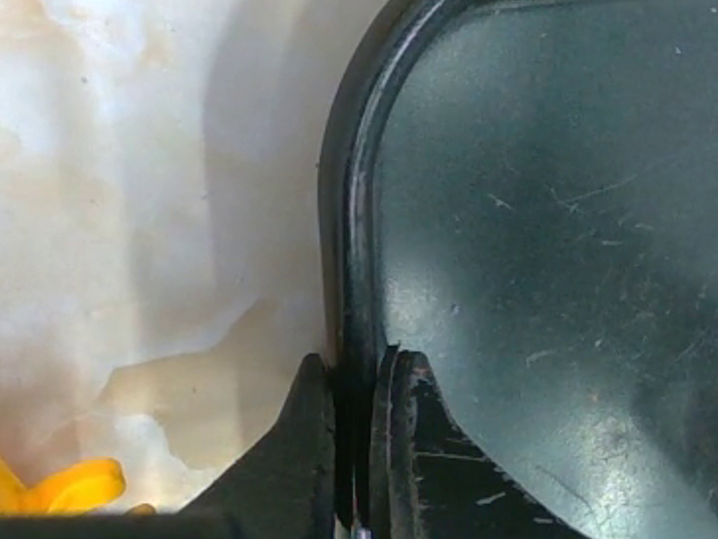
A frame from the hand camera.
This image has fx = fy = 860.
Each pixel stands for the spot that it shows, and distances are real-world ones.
[request] Length of the straight line joining the spot at pixel column 646, row 399 and the spot at pixel column 101, row 476? Round it.
[reply] 12 centimetres
[request] Quick sanity check: the spot at pixel column 101, row 476 more than 22 centimetres out from the camera? Reply YES or NO.
[reply] NO
[request] Does the gap between the lens and the spot at pixel column 131, row 233 exceed 30 centimetres? Reply YES or NO.
[reply] NO
[request] Which of these is closer to the viewer: the spot at pixel column 365, row 340 or the spot at pixel column 697, row 328?
[reply] The spot at pixel column 365, row 340
